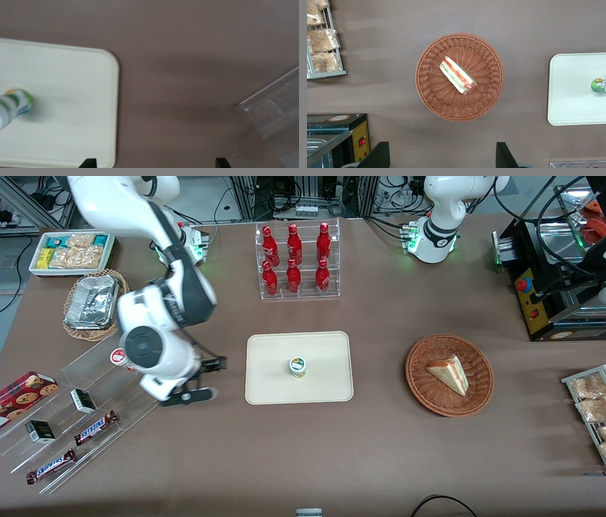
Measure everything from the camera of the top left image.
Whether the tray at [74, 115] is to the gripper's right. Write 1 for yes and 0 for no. 0
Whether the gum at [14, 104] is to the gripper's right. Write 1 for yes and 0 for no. 0
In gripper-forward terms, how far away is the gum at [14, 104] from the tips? 194 millimeters
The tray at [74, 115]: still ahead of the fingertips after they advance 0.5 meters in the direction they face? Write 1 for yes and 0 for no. 0
